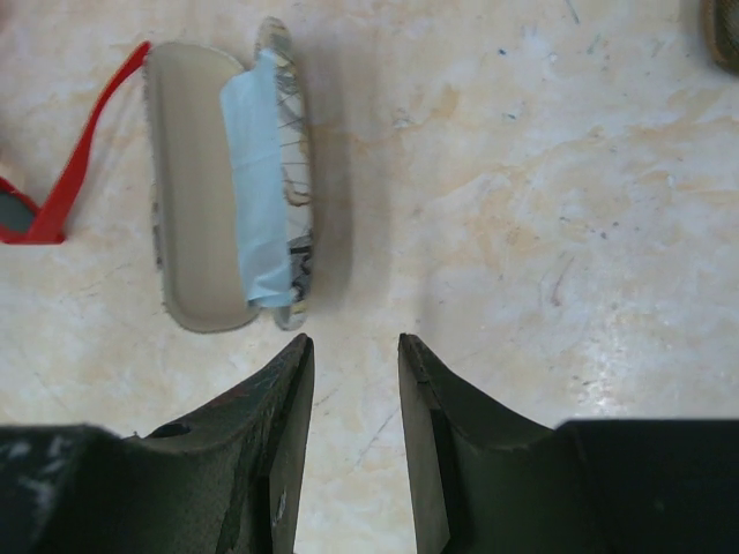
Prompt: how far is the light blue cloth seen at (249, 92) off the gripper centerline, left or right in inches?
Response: Should be 2.5 inches left.

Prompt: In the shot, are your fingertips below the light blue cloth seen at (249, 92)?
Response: Yes.

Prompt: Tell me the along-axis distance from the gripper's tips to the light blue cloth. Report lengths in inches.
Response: The light blue cloth: 6.5 inches.

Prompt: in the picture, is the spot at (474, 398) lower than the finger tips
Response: Yes.

